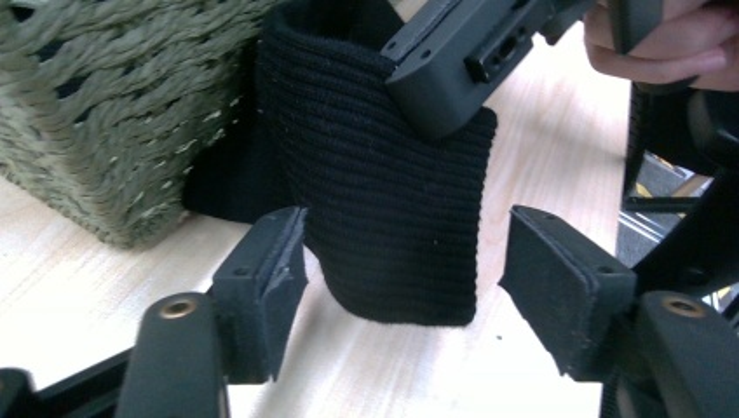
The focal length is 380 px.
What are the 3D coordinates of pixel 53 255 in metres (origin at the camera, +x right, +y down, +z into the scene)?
(-0.116, 0.017, 0.137)

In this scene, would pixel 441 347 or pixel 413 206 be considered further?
pixel 441 347

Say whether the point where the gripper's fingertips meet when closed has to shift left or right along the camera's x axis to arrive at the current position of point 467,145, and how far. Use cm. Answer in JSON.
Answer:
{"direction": "right", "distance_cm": 2.1}

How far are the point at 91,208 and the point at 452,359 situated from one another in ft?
0.472

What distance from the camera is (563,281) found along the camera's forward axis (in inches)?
2.98

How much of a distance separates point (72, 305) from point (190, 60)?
9.5 centimetres

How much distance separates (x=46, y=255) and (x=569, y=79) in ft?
1.122

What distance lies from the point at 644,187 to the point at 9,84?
1590 mm

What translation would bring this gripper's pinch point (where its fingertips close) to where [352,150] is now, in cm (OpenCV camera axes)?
(-1.5, -2.4, -0.6)

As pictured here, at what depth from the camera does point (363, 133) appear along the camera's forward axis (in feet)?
0.348

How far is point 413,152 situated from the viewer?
0.111 metres

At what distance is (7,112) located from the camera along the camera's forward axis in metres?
0.091

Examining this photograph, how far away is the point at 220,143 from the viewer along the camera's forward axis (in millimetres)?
154

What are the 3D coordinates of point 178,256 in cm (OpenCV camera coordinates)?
(-7.6, 1.9, 14.9)

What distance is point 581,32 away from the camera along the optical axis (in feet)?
1.138

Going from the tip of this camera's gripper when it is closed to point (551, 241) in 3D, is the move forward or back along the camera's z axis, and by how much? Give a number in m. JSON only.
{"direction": "back", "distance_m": 0.033}

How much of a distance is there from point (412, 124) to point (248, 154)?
7.3 cm

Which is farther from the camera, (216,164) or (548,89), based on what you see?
(548,89)

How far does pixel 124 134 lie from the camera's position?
10.8 cm

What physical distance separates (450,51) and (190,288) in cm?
12.4

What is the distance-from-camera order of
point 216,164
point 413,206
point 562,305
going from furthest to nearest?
1. point 216,164
2. point 413,206
3. point 562,305

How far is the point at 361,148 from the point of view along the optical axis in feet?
0.351

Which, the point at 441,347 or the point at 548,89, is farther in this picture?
the point at 548,89

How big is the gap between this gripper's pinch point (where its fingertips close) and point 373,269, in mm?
17

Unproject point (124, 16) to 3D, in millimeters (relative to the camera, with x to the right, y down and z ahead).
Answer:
(-58, -45, 88)

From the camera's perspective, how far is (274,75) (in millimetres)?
112

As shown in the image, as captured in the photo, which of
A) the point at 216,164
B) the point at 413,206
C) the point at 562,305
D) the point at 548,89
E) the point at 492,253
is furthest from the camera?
the point at 548,89
